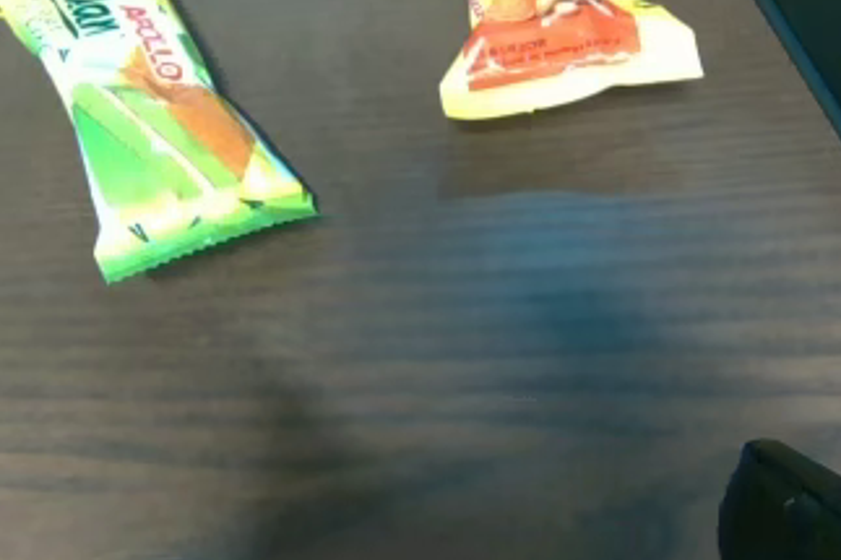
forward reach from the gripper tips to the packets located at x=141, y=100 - 13.9 cm
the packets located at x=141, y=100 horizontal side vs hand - Left
